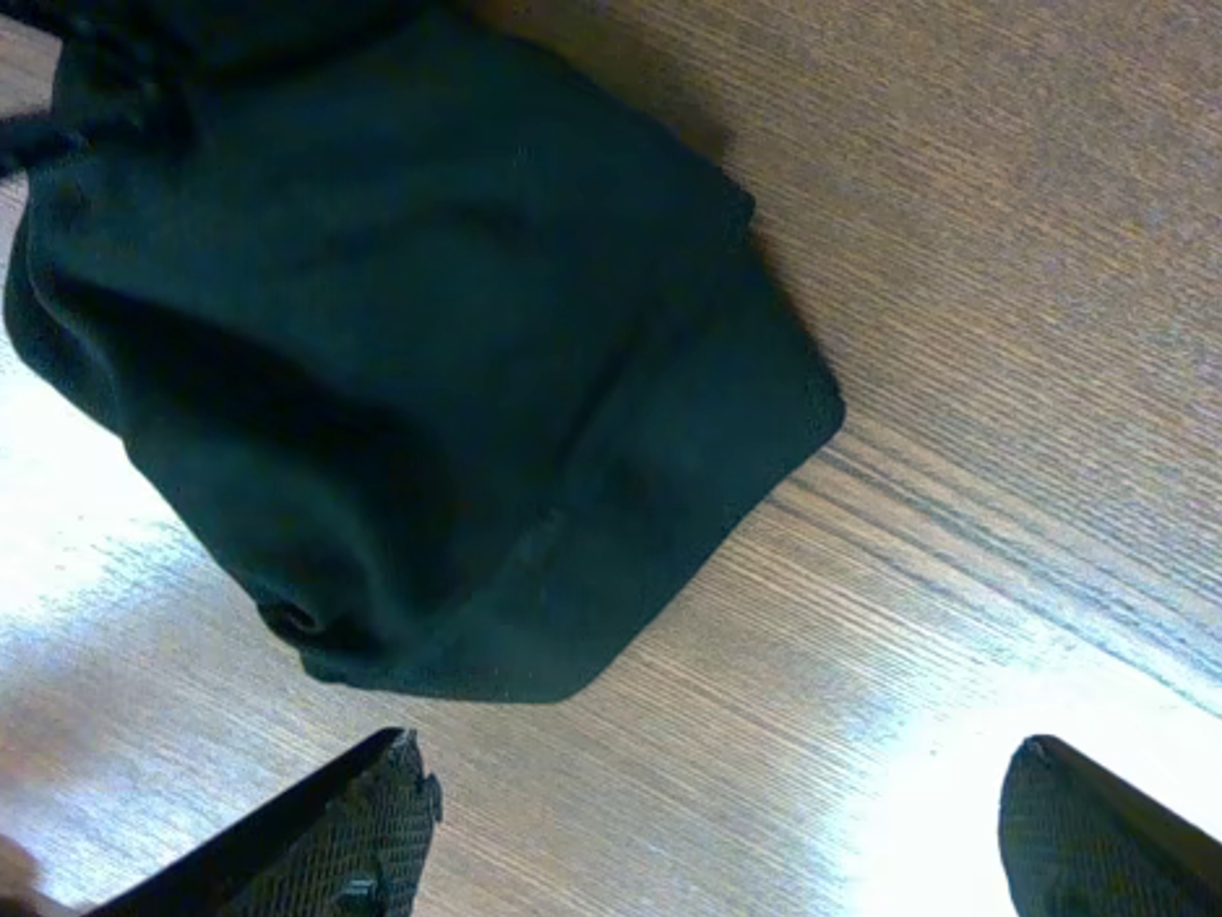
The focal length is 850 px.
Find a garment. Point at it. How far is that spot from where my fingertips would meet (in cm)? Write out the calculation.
Where the fingertips would meet: pixel (712, 776), depth: about 9.5 cm
Garment: pixel (399, 300), depth: about 23.5 cm
Forward = object depth - fingertip depth = 23.5 - 9.5 = 14.0 cm
Right of the fingertips: about -8.7 cm
Down from the fingertips: about -8.1 cm
Straight-line distance = sqrt(forward^2 + right^2 + down^2) = sqrt(14.0^2 + (-8.7)^2 + (-8.1)^2) = 18.4 cm
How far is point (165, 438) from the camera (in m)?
0.234
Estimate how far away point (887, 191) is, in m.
0.234
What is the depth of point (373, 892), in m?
0.082
